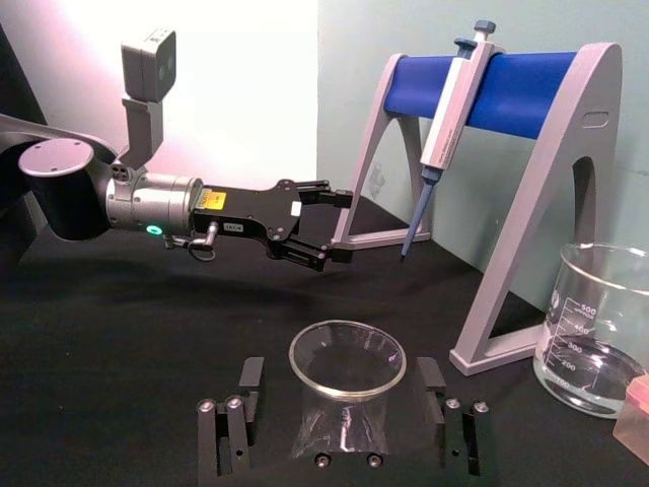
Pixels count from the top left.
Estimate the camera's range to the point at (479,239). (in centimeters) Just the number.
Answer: 55
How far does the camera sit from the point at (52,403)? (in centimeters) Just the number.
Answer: 31
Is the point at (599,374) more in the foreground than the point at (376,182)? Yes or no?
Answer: Yes
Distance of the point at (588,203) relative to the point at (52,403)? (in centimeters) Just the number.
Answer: 47
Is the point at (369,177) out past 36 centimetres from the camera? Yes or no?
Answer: Yes
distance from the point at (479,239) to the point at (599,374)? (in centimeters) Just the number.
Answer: 27
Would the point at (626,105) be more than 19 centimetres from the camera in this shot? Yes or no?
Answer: Yes
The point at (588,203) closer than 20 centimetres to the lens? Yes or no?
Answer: No
